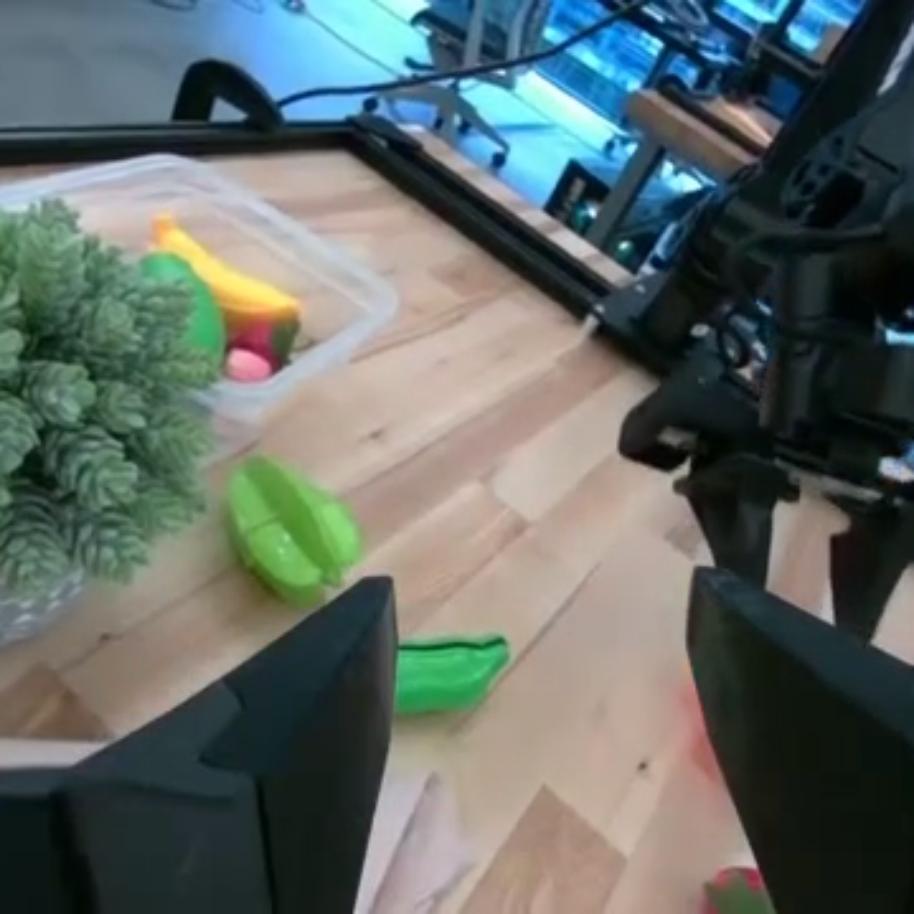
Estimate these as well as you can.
Fingertips to the yellow banana at column 247, row 300: how far (cm)? Round it. Use a full sentence.
Answer: The Euclidean distance from the gripper fingertips to the yellow banana at column 247, row 300 is 40 centimeters.
Gripper-to-green pod at column 450, row 668 alignment offset, please. [cm] Round it. Use a full sentence.
Answer: For the TCP to aim directly at the green pod at column 450, row 668, the required in-plane correction is 2 centimeters to the left and 14 centimeters down.
How much more forward travel do the fingers need to be level with the green pod at column 450, row 668 (cm)? Round it. Use a full sentence.
Answer: Counting only the direction the gripper points, the green pod at column 450, row 668 is ahead of the jaw tips by 20 centimeters.
